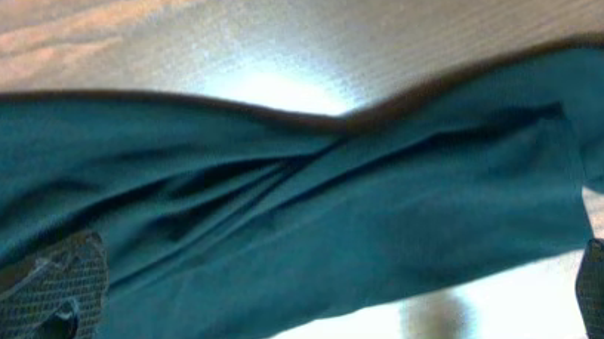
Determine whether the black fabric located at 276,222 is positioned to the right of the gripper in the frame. No.
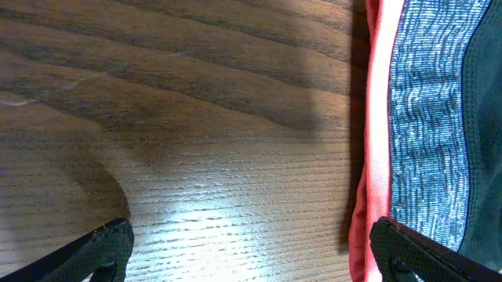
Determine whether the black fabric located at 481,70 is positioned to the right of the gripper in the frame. Yes.
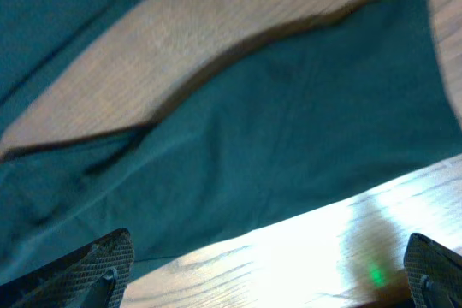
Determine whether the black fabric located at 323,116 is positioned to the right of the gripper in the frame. Yes.
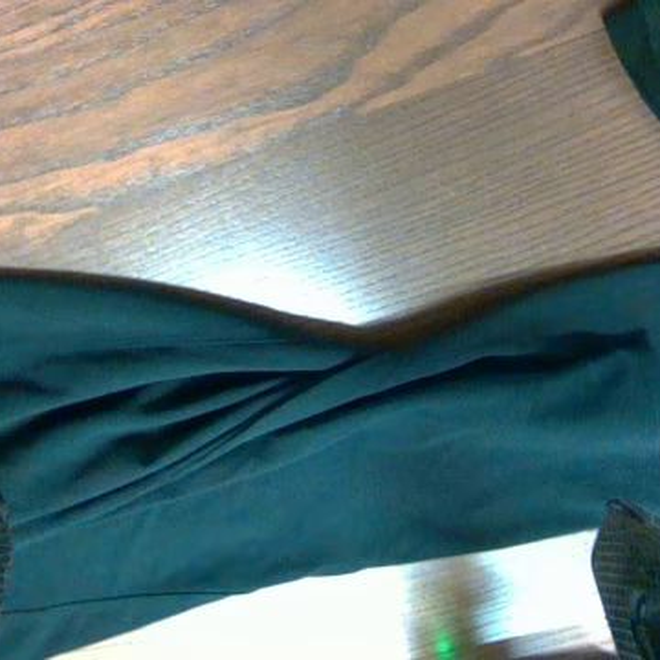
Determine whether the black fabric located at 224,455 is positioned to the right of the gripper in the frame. No.
